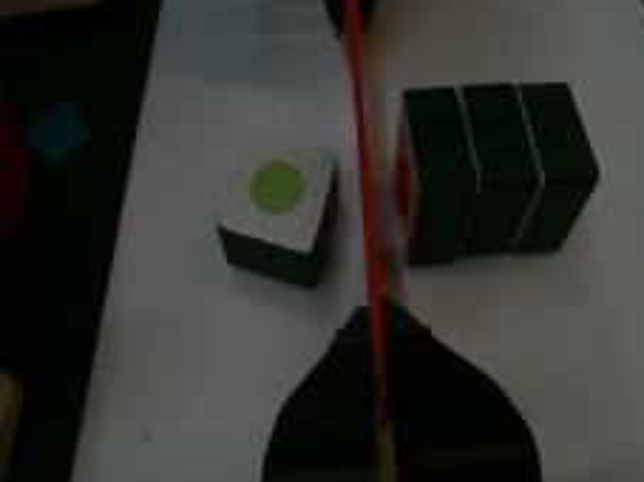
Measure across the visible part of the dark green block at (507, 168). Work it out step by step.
Physical size ~ 2.1 cm
Opposite edges: (479, 169), (538, 168)
Size in the image = sqrt((538 - 479)**2 + (169 - 168)**2) = 59 px
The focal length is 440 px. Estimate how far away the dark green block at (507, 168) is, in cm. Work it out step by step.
Distance = focal length * physical size / size in the image = 440 * 2.1 / 59 = 15.7 cm
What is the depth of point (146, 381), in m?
0.155
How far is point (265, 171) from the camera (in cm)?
16.6
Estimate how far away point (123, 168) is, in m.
0.198
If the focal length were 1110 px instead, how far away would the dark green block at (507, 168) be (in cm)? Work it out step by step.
Distance = focal length * physical size / size in the image = 1110 * 2.1 / 59 = 39.5 cm
